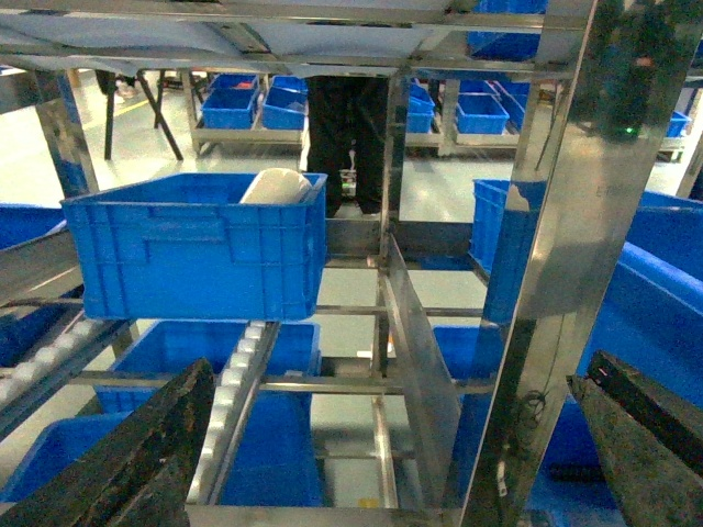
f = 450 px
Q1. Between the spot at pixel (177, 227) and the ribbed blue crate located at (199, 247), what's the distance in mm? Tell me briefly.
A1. Roughly 36 millimetres in a straight line.

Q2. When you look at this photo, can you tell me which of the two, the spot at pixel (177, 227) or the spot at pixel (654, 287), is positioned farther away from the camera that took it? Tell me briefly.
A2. Probably the spot at pixel (177, 227).

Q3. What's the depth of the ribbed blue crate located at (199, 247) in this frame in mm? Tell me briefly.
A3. 570 millimetres, roughly.

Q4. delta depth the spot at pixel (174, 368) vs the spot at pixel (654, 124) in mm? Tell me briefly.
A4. By about 1023 millimetres.

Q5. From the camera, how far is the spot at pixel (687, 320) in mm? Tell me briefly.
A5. Approximately 308 millimetres.

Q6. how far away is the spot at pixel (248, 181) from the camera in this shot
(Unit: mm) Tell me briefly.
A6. The camera is 944 millimetres from the spot at pixel (248, 181).

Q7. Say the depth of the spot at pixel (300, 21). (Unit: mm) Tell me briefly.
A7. 393 millimetres from the camera.

